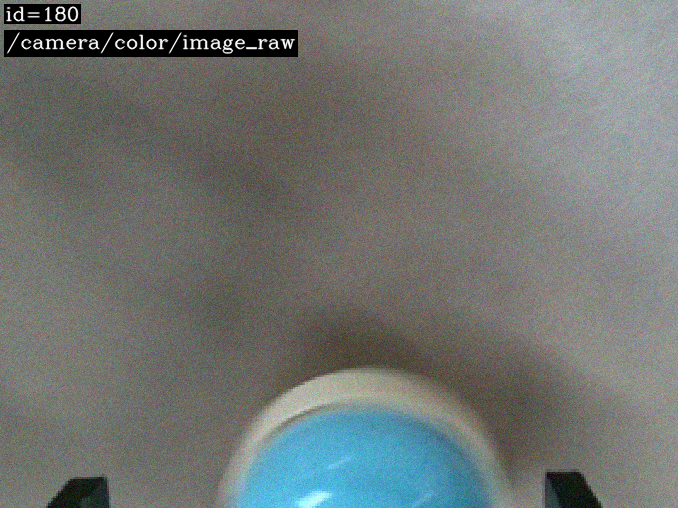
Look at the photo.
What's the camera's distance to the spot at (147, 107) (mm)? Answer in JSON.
{"estimate_mm": 157}
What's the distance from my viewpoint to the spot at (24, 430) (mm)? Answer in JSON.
{"estimate_mm": 180}
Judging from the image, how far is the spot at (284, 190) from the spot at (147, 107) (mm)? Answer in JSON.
{"estimate_mm": 34}
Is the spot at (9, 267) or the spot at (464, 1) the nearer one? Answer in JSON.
{"estimate": "spot at (464, 1)"}
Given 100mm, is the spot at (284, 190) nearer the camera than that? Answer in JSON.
{"estimate": false}
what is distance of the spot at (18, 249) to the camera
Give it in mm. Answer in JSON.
{"estimate_mm": 168}
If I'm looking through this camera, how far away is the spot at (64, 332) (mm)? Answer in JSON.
{"estimate_mm": 172}
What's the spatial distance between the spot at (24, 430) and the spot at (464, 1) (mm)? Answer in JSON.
{"estimate_mm": 141}
